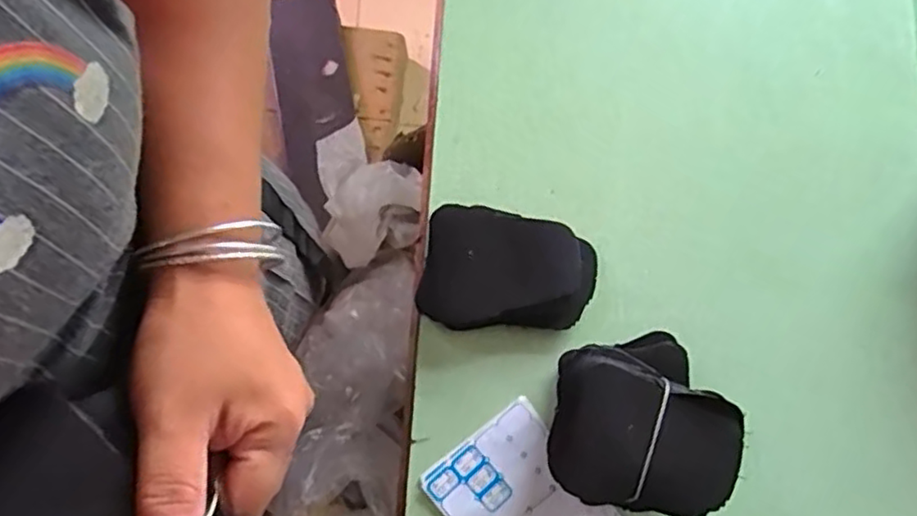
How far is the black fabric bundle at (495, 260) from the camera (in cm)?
63.0
